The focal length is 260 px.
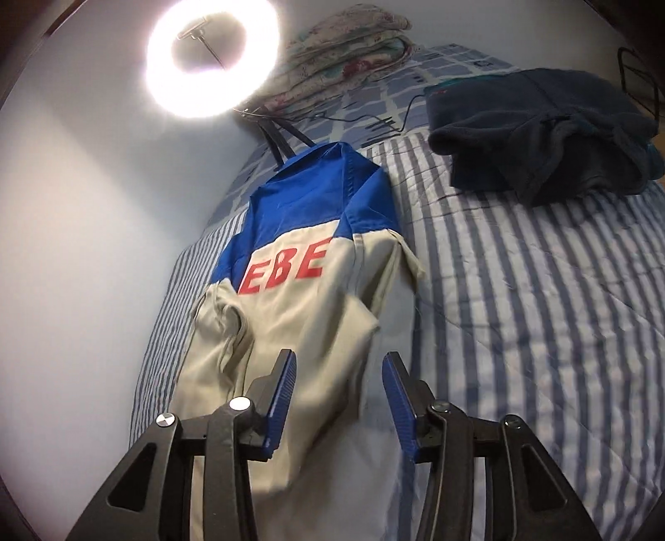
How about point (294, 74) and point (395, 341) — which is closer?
point (395, 341)

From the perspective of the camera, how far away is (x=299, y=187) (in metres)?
0.39

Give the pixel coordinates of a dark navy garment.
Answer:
(540, 129)

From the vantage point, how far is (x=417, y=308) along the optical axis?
7.91 inches

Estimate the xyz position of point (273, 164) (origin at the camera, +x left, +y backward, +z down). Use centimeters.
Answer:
(15.4, -60.8, -32.1)

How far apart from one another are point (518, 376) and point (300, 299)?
0.21 meters

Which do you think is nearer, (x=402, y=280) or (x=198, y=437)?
(x=198, y=437)

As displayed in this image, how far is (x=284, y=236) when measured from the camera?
350 millimetres

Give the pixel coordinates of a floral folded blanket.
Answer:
[345, 53]

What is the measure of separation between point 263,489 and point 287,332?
0.494ft

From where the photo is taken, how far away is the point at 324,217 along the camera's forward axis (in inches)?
12.83

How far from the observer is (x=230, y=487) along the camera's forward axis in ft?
0.14

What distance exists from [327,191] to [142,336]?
0.54 metres

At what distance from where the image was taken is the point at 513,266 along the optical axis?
16.8 cm

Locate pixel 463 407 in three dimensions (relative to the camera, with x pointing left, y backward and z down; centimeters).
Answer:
(-8.8, -14.2, 8.1)

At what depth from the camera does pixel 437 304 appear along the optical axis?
0.630 feet

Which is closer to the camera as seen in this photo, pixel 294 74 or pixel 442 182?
pixel 442 182

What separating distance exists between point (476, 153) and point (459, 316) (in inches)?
6.24

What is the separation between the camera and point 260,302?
0.30m

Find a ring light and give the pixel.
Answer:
(211, 58)
